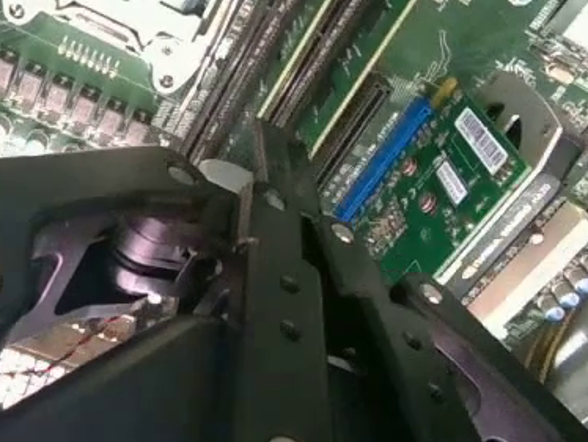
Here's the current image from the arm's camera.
true distance the surface at <123, 181> to the surface at <422, 263> ... 0.114 m.
farther item, the surface at <518, 14> vs the surface at <305, 376> ... The surface at <518, 14>.
the surface at <123, 181> or the surface at <560, 348> in front ... The surface at <123, 181>.
line length the surface at <518, 14> to the surface at <560, 348> ... 0.157 m.
the surface at <422, 263> depth estimate ... 0.195 m.
